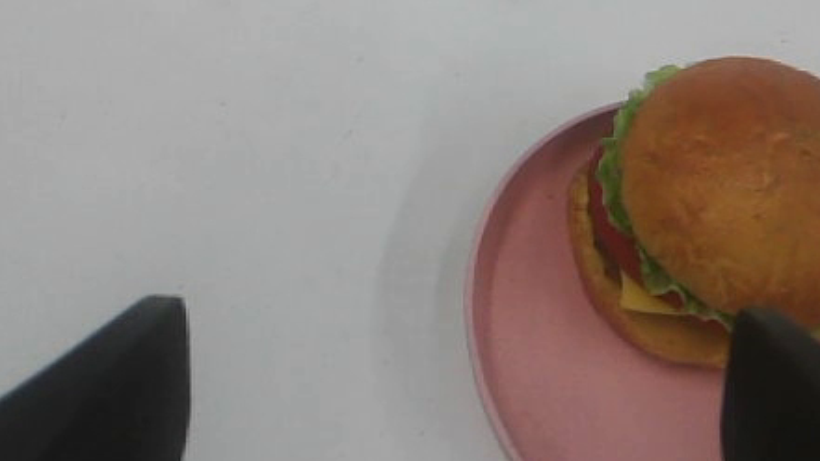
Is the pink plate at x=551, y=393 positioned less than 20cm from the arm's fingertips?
no
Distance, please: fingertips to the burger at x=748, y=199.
20.3cm
